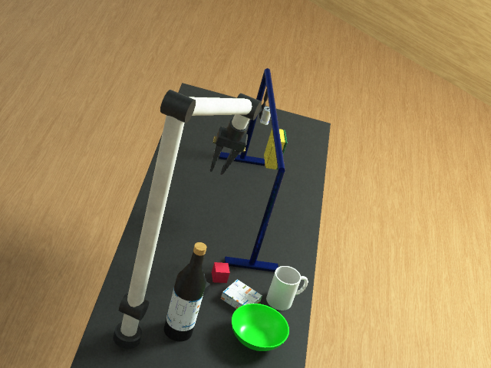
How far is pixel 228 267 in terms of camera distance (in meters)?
2.541

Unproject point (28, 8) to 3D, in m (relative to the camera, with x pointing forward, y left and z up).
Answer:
(5.390, 1.302, 1.053)

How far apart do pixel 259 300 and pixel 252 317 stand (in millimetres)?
79

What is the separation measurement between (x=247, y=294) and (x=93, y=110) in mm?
2453

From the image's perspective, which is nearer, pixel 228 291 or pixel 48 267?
pixel 228 291

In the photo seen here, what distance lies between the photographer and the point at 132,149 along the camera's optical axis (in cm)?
450.9

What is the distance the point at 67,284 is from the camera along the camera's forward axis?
12.042 ft

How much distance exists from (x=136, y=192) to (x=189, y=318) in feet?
6.613

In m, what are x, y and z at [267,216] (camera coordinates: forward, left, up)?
(2.505, -0.061, -0.091)

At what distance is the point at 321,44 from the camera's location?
5909mm

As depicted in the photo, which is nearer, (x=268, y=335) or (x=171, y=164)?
(x=171, y=164)

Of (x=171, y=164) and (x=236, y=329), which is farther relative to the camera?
(x=236, y=329)

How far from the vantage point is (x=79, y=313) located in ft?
11.681

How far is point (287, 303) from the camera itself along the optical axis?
2.501 meters

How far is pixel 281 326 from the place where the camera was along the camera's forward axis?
241.4 centimetres

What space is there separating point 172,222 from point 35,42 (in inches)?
108.25

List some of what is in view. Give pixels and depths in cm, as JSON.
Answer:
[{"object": "sponge", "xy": [271, 149], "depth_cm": 259.0}, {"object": "bowl", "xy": [259, 326], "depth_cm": 243.3}]

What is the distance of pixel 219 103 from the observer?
2.048m
